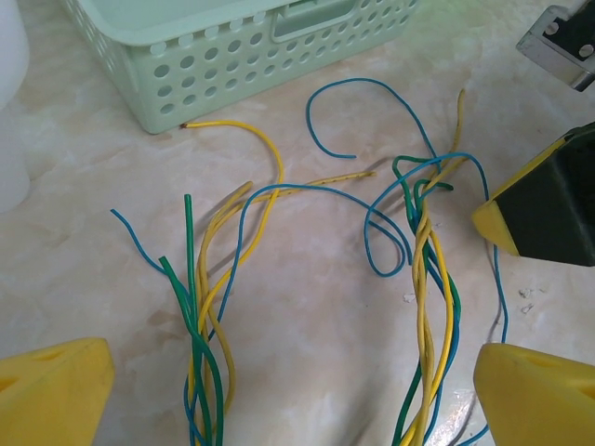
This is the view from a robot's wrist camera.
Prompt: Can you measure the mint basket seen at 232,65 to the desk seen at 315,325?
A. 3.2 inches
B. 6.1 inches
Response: B

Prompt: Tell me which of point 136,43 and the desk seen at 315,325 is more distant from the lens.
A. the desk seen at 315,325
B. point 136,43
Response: A

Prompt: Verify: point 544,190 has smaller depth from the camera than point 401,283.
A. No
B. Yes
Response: B

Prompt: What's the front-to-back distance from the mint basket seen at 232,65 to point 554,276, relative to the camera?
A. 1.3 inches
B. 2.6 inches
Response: A

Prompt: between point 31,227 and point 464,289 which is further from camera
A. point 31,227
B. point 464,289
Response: B

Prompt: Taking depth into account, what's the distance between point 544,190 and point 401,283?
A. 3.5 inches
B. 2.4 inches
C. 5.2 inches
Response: A

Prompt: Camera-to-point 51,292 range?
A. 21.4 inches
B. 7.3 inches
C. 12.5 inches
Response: B

